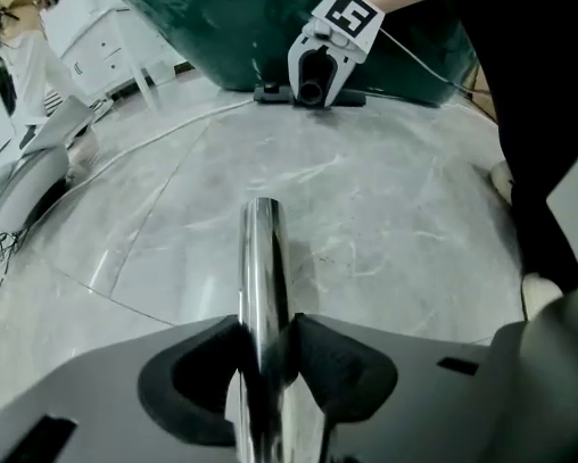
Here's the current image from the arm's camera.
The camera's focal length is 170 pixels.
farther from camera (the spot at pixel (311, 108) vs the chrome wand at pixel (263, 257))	the spot at pixel (311, 108)
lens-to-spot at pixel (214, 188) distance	202 mm
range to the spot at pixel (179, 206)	187 mm
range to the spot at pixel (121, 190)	211 mm
